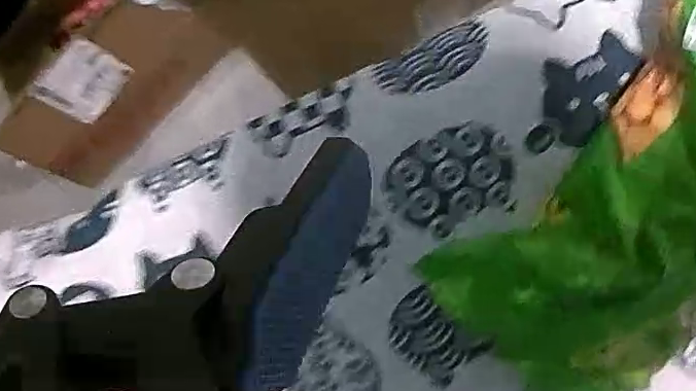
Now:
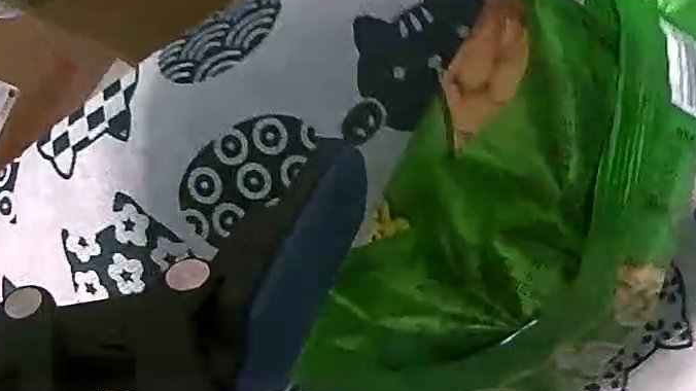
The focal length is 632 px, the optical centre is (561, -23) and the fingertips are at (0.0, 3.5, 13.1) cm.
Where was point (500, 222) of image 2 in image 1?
[655, 213]
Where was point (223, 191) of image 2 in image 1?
[422, 180]
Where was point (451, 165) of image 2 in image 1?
[619, 171]
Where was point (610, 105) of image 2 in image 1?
out of view
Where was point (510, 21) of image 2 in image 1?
[667, 75]
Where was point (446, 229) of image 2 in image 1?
[610, 217]
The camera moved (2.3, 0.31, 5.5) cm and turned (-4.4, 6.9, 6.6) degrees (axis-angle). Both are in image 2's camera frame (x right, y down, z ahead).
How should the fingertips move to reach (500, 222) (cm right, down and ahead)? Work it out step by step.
Same point in image 1: (655, 213)
Lens distortion: too large to triangulate
Depth by eye ≈ 10.9 cm
Right of the camera ≈ -1.1 cm
Down from the camera ≈ 4.5 cm
Offset = (right, down, depth) - fingertips = (-1.1, 4.5, 10.9) - (0.0, 3.5, 13.1) = (-1.1, 1.0, -2.2) cm
Would the fingertips close on that exact spot? yes
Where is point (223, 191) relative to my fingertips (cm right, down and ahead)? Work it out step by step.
Same point in image 1: (422, 180)
Lens distortion: too large to triangulate
Depth by eye ≈ 13.2 cm
Right of the camera ≈ -8.2 cm
Down from the camera ≈ 5.2 cm
Offset = (right, down, depth) - fingertips = (-8.2, 5.2, 13.2) - (0.0, 3.5, 13.1) = (-8.2, 1.7, 0.1) cm
Would the fingertips close on that exact spot? no
